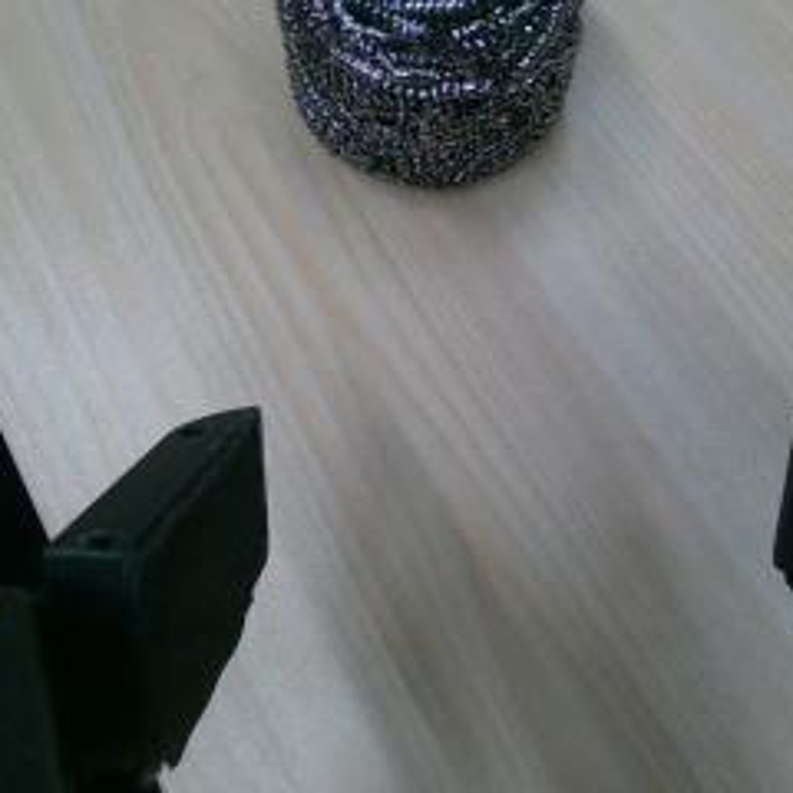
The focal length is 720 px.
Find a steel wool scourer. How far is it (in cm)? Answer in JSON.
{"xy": [434, 84], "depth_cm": 11.9}
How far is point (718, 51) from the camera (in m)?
0.156
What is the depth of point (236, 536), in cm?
8.3
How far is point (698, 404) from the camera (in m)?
0.138
